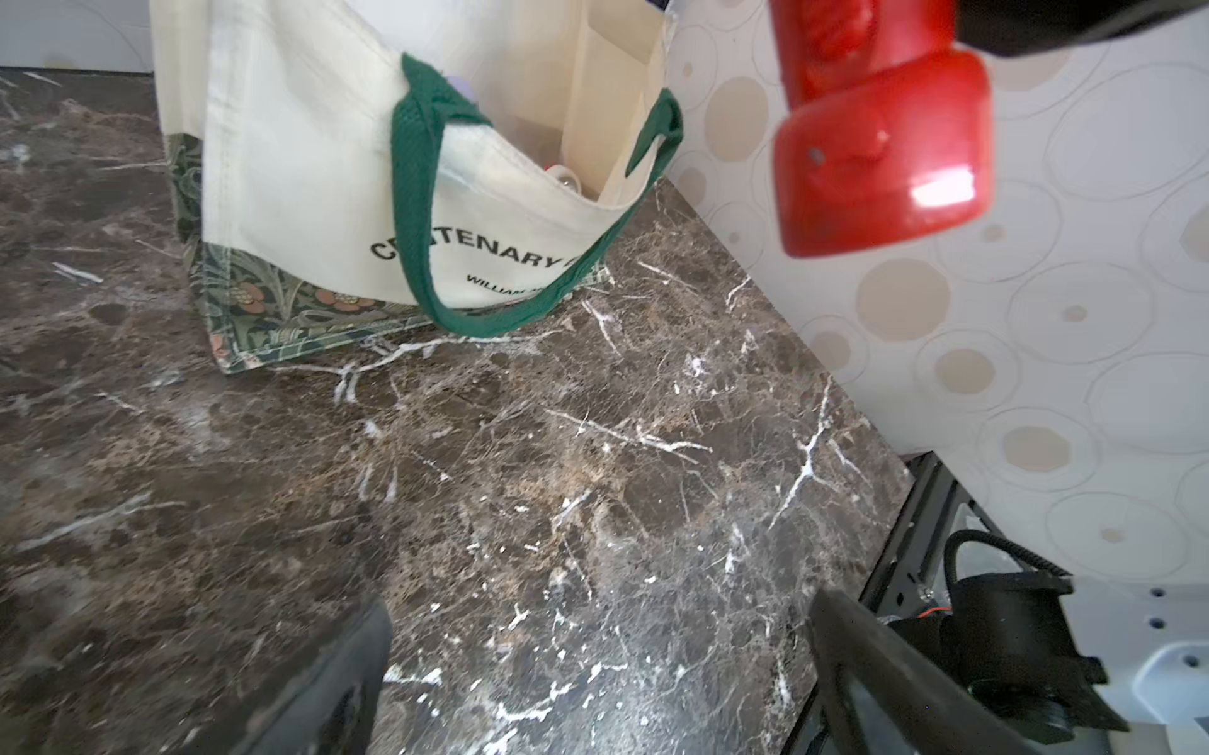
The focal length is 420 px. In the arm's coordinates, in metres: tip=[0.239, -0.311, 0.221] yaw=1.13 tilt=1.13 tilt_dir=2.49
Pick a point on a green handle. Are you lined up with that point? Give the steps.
Green handle: at (434, 103)
Spot straight below the gripper: (455, 667)
Offset right in the image ≈ -0.068 m
Offset up in the image ≈ 0.153 m
Image right, in the arm's axes = (cos(yaw), sin(yaw)) = (cos(1.13), sin(1.13)) = (0.427, 0.904)
Image up, in the arm's axes = (-sin(yaw), cos(yaw)) = (-0.904, 0.427)
Move = offset right × image right + offset up × image up = -0.068 × (0.427, 0.904) + 0.153 × (-0.904, 0.427) = (-0.167, 0.004) m
New position = tip + move = (0.239, -0.311) + (-0.167, 0.004) = (0.072, -0.307) m
Distance to move = √((-0.167)² + 0.004²) = 0.167 m
Lined up (within 0.02 m)? 0.167 ≥ 0.02, so no
